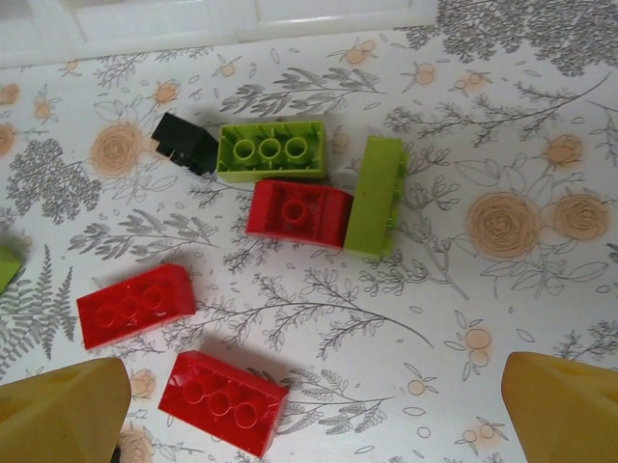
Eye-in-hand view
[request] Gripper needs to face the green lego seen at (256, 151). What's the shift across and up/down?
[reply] 33 mm to the left; 19 mm up
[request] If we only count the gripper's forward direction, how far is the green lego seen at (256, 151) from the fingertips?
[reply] 157 mm
